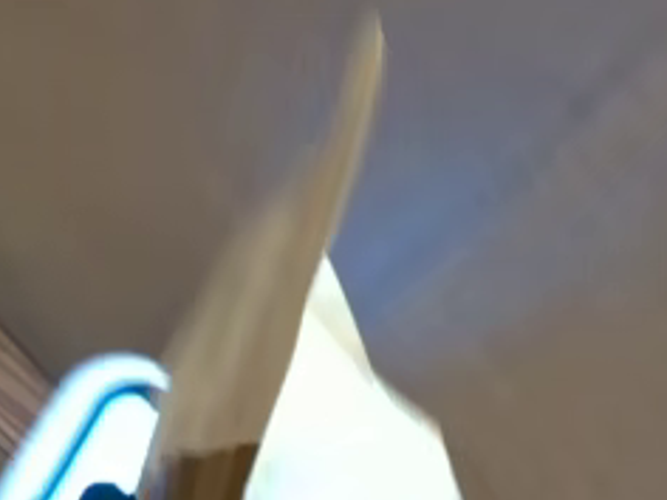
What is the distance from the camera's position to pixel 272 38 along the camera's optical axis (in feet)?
0.820

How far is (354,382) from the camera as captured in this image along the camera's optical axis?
28.2 cm

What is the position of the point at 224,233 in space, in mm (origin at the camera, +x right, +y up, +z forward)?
(-35, 5, 285)

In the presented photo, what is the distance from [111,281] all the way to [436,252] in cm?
12.4

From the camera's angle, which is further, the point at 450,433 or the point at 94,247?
the point at 94,247

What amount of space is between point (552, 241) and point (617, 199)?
0.019 metres

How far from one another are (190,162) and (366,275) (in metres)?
0.064

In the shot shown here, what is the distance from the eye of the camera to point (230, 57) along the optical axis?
0.848ft

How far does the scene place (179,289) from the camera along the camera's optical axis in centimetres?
30.4

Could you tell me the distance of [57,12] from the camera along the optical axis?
0.928ft

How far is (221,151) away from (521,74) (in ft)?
0.304

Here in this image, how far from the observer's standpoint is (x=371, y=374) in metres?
0.279

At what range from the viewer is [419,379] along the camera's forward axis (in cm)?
27.2

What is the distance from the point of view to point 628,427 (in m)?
0.248

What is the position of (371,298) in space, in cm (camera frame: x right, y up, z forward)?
(1.0, -1.3, 26.8)

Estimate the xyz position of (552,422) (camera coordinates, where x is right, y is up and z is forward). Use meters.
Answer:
(0.056, -0.045, 0.258)

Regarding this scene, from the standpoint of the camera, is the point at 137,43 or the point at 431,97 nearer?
the point at 431,97

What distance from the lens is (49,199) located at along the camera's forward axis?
317 millimetres

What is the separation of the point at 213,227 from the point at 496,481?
11.1 centimetres

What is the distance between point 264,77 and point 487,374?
4.01 inches

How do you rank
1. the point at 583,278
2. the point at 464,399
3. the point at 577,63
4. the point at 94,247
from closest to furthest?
the point at 577,63, the point at 583,278, the point at 464,399, the point at 94,247

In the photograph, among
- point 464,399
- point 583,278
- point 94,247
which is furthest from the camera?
point 94,247

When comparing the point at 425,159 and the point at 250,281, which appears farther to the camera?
the point at 250,281
